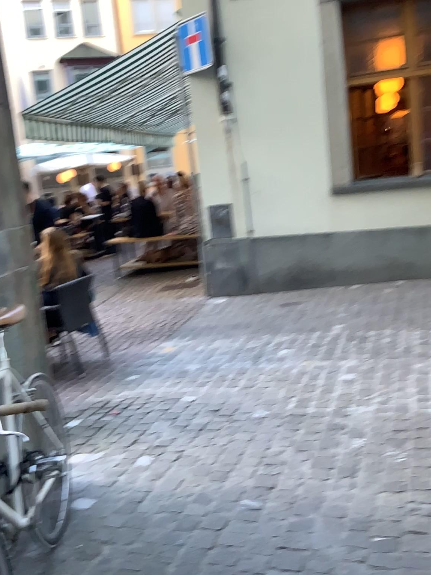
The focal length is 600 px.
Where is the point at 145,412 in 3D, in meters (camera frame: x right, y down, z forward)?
(-0.45, 0.79, 3.87)

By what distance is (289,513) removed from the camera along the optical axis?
2.47 m

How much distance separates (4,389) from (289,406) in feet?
6.35

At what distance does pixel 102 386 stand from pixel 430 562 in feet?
9.83

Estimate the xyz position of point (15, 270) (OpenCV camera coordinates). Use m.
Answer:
(-0.88, -0.07, 2.65)

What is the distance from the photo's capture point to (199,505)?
2.61m

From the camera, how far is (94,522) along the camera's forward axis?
2.55 metres

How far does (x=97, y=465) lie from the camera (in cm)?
311

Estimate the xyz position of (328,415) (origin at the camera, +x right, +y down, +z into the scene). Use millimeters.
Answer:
(636, 712, 3403)

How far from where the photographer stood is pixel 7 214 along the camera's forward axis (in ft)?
8.45

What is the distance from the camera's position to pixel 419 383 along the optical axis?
12.0ft

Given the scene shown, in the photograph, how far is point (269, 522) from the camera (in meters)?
2.43

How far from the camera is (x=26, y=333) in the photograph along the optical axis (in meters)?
2.70

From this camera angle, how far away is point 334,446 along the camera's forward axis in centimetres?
301

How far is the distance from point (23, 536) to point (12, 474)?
414 mm
